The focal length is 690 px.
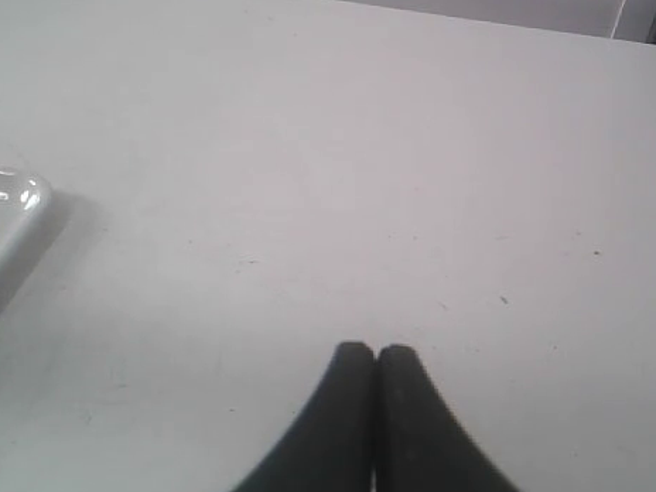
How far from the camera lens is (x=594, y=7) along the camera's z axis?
1.053 meters

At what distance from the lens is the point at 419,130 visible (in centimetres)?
50.2

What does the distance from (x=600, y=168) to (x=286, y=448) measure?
17.58 inches

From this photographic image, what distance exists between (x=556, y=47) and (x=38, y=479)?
0.558m

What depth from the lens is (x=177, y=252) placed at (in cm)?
38.2

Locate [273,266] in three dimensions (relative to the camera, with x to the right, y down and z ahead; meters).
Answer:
(-0.029, 0.011, 0.378)

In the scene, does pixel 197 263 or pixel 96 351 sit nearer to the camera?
pixel 96 351

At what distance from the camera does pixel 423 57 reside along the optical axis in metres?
0.601

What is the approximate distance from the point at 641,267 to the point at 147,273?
0.905 feet

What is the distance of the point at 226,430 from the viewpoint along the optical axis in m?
0.298

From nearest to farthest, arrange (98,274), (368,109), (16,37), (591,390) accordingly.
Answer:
(591,390)
(98,274)
(368,109)
(16,37)

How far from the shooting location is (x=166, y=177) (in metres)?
0.435

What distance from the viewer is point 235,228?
1.316 feet

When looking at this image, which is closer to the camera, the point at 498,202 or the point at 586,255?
the point at 586,255

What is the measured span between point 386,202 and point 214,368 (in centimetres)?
16.1

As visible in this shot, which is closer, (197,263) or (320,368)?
(320,368)

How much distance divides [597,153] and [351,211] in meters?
0.202

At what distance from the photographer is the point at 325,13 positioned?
2.168 feet

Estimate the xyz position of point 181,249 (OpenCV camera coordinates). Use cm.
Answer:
(-7.9, 0.2, 38.4)

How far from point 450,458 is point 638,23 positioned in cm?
114.6

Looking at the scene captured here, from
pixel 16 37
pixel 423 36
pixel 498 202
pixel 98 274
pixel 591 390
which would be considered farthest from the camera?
pixel 423 36

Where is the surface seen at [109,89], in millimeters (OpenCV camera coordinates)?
(-157, -113, 514)

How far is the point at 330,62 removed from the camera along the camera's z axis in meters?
0.577
